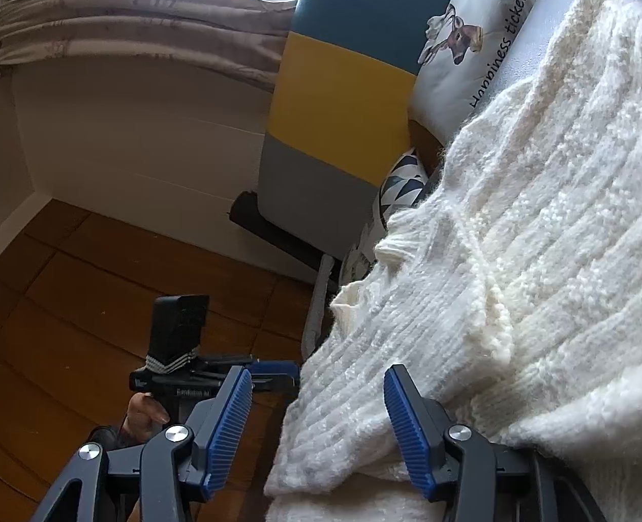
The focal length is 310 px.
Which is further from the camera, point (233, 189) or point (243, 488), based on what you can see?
point (233, 189)

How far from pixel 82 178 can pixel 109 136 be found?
436 mm

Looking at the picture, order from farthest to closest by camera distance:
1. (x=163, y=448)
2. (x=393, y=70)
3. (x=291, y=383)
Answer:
1. (x=393, y=70)
2. (x=291, y=383)
3. (x=163, y=448)

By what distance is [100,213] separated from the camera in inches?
65.63

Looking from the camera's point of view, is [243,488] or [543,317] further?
[243,488]

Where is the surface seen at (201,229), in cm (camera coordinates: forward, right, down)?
(165.7, -66.6, -18.7)

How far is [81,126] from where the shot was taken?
1254 millimetres

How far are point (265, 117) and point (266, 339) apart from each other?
3.337ft

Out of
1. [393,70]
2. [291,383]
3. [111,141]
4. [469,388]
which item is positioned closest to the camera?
[469,388]

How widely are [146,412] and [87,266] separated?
61.38 inches

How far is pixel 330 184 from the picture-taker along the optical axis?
1.03 meters

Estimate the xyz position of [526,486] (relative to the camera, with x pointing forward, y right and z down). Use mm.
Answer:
(54, 57, 59)

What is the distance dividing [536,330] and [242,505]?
1316 millimetres

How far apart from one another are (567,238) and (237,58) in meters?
1.18

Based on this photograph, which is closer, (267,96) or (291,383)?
(291,383)

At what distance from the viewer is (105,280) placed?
54.34 inches

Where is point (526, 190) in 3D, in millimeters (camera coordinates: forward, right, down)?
(90, 72, -27)

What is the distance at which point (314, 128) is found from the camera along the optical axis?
92.1 cm

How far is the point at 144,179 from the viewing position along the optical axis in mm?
1467

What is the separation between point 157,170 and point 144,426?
145.4 cm

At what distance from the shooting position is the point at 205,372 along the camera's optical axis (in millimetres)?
300

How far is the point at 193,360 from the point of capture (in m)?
0.33

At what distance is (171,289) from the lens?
148.6cm
